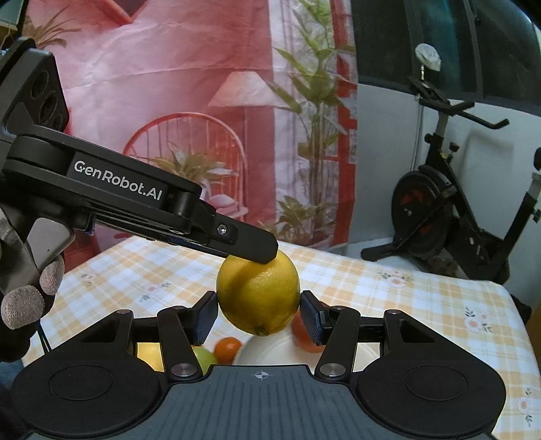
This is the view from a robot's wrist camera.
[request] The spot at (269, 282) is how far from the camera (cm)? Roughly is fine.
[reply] 13 cm
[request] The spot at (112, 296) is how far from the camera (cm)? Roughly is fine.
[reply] 40 cm
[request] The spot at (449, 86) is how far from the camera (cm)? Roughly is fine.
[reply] 103 cm
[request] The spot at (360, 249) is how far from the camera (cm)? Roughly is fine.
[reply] 145 cm
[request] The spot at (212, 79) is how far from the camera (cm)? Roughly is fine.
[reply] 65 cm
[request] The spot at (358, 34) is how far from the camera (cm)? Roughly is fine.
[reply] 112 cm
